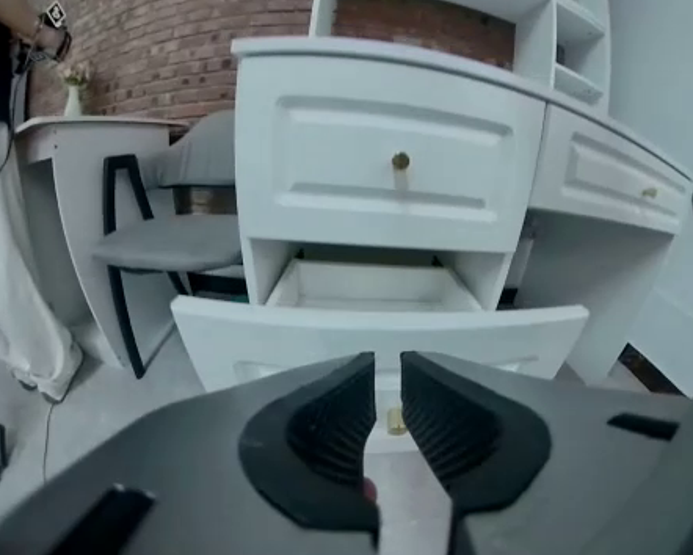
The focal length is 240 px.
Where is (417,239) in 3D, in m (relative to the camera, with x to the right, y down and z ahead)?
(0.092, -0.049, 0.294)

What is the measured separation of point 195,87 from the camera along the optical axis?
2.366 ft

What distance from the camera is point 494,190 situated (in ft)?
0.838

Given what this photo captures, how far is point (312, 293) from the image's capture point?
532mm

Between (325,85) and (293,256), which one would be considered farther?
(293,256)

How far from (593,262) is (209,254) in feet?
3.740

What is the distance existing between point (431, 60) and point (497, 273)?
312 mm

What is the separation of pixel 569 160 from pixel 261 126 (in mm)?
421

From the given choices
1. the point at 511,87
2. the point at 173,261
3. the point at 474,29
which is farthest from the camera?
the point at 474,29

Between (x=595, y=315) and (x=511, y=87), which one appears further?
(x=595, y=315)

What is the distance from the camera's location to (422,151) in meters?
0.240

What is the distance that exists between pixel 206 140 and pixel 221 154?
8.1 cm

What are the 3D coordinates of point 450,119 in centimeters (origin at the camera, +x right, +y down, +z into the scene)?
(11.9, -18.3, 22.0)

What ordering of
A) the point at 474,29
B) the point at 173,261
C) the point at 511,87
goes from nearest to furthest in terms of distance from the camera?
1. the point at 511,87
2. the point at 173,261
3. the point at 474,29

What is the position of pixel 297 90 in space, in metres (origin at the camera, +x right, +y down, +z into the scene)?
(-0.062, -0.204, 0.214)

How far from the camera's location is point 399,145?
0.782 feet

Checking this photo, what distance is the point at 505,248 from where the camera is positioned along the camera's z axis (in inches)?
11.50

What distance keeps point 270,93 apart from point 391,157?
15.9 centimetres

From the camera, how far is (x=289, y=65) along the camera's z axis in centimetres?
20.0

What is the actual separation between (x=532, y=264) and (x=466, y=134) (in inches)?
38.85

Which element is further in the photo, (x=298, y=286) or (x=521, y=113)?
(x=298, y=286)

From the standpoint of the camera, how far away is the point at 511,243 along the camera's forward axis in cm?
28.8

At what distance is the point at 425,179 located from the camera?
0.256 meters
